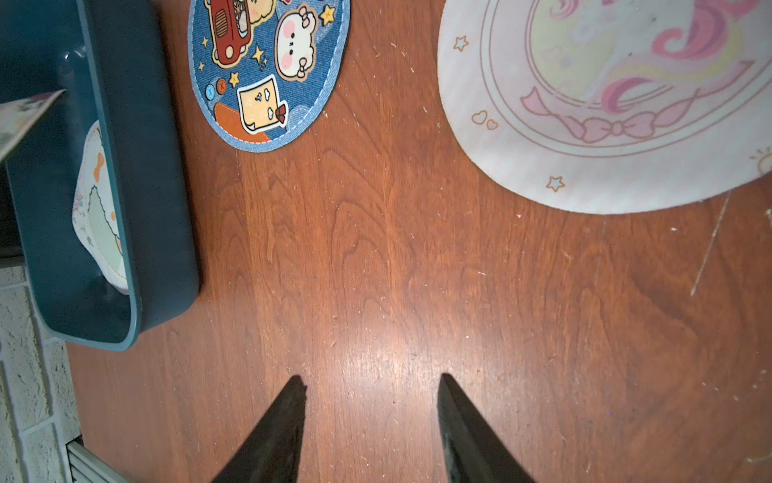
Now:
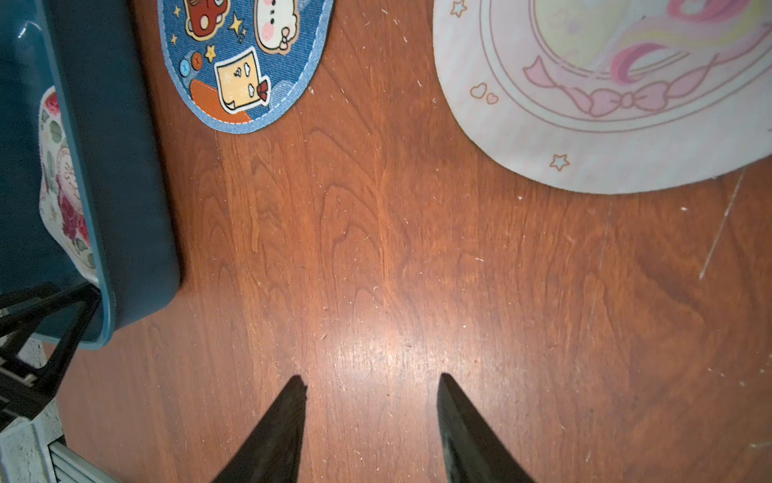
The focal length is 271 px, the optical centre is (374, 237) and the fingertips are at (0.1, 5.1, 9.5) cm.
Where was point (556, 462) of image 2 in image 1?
[557, 473]
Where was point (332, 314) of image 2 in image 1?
[342, 322]
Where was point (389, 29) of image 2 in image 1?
[397, 61]
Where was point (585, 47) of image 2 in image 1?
[577, 80]
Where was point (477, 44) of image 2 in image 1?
[478, 75]
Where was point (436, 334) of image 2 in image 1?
[440, 344]
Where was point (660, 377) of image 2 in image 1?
[656, 390]
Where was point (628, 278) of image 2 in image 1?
[623, 293]
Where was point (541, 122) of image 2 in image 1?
[537, 146]
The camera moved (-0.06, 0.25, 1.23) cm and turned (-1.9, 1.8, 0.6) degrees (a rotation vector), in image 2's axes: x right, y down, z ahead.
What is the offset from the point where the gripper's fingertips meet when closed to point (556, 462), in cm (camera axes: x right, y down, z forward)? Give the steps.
Match in image 1: (557, 473)
Lens distortion: small
Corrected for the turn = (557, 473) rotated by (1.9, -1.8, -0.6) degrees = (542, 451)
Parallax in x = 542 - 556 = -14 px
Pixels from centre = 542 - 374 = 168 px
Depth = (focal length * move right - pixels from centre * move ahead) / parallax = (271 * (-0.06) - 168 * 1.23) / (-14) = (-16.26 - 206.64) / (-14) = -222.9 / (-14) = 15.9 cm
Right of the camera: about 10.7 cm
Down from the camera: about 12.3 cm
From the fingertips = (right, down, depth) - fingertips = (10.7, 12.3, 15.9) - (0.1, 5.1, 9.5) = (10.6, 7.2, 6.4) cm
Between the fingers? no
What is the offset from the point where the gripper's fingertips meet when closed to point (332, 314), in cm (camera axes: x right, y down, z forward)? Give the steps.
Match in image 1: (342, 322)
Lens distortion: small
Corrected for the turn = (342, 322) rotated by (1.9, -1.8, -0.6) degrees = (335, 313)
Parallax in x = 335 - 332 = 3 px, too small to triangulate
Estimated depth: about 21.5 cm
Right of the camera: about -3.3 cm
Down from the camera: about 5.7 cm
From the fingertips = (right, down, depth) - fingertips = (-3.3, 5.7, 21.5) - (0.1, 5.1, 9.5) = (-3.4, 0.6, 12.0) cm
Between the fingers? no
